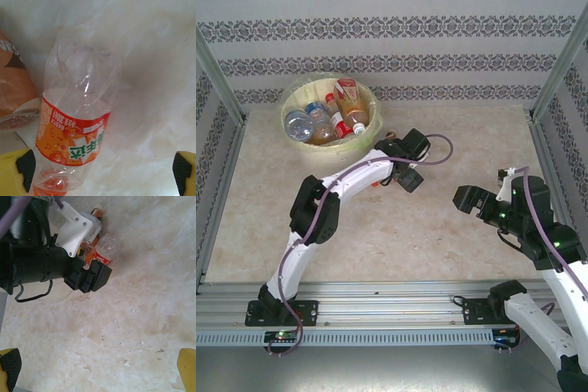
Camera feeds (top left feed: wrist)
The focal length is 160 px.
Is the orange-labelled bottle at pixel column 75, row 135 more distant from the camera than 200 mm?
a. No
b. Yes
a. No
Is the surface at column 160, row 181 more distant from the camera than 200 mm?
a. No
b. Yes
a. No
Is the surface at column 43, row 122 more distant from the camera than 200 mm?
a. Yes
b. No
b. No
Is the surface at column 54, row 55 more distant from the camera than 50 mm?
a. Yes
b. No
a. Yes
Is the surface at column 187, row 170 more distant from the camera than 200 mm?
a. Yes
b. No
b. No
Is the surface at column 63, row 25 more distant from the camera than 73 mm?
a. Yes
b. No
a. Yes
